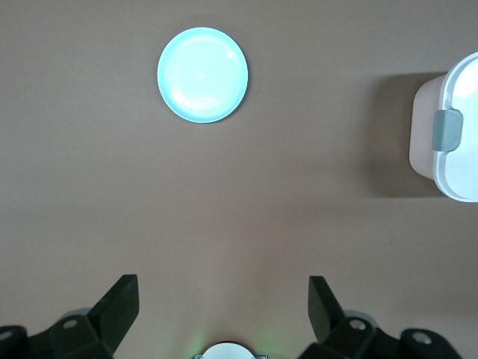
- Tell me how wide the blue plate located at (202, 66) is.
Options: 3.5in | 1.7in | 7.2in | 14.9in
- 7.2in
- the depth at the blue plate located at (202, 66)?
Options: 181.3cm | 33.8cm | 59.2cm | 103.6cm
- 59.2cm
